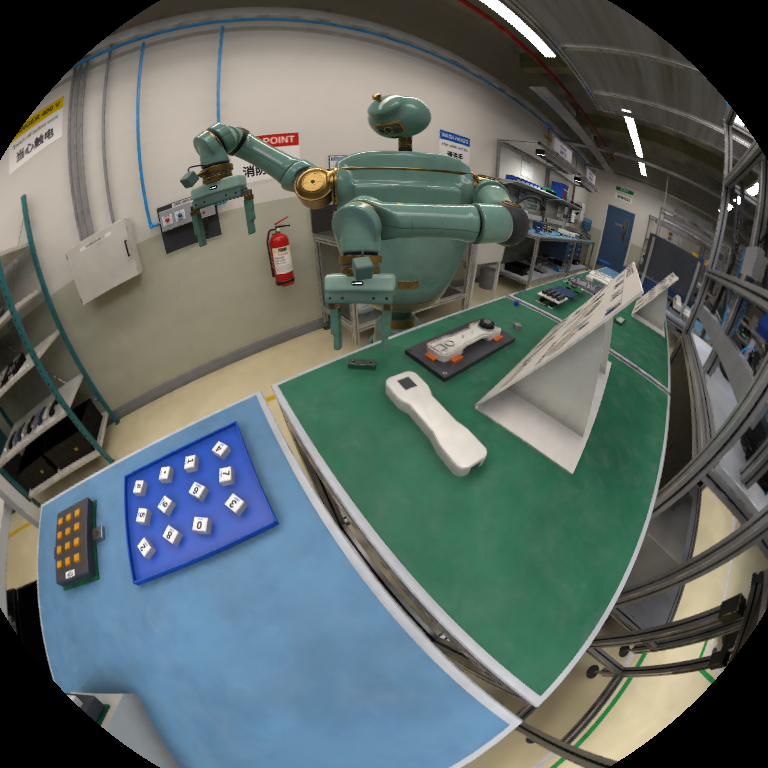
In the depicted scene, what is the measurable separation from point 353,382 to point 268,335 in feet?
6.341

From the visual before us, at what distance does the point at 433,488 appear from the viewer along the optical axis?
31.2cm

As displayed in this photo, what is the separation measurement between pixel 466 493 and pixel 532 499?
92mm

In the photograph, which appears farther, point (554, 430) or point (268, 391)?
point (268, 391)

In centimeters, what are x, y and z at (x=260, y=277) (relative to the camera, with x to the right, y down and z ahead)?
(-94.7, -81.7, 179.4)

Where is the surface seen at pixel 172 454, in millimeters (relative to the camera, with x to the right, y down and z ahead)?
(-338, 113, 324)

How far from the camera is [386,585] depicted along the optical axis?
27.44 inches

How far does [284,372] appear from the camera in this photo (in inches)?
75.02

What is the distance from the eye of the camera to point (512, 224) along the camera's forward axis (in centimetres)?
38.4

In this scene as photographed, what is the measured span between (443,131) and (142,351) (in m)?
3.358

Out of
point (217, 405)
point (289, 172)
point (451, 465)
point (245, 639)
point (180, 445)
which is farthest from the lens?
point (217, 405)

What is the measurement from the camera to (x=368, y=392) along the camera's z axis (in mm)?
446

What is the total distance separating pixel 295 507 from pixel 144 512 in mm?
234

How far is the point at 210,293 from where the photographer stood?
1.607m

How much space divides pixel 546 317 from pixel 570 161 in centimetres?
409.4

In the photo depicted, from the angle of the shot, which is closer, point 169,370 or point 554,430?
point 554,430

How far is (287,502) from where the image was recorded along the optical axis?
0.967 ft

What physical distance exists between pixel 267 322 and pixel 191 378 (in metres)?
0.809

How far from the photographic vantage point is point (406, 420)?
399 millimetres

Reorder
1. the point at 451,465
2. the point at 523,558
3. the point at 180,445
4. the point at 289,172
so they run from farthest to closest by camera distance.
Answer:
the point at 289,172
the point at 180,445
the point at 451,465
the point at 523,558

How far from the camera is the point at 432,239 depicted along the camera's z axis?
0.642 metres

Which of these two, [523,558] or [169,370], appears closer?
[523,558]

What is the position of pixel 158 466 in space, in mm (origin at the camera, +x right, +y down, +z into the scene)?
(-361, 132, 307)
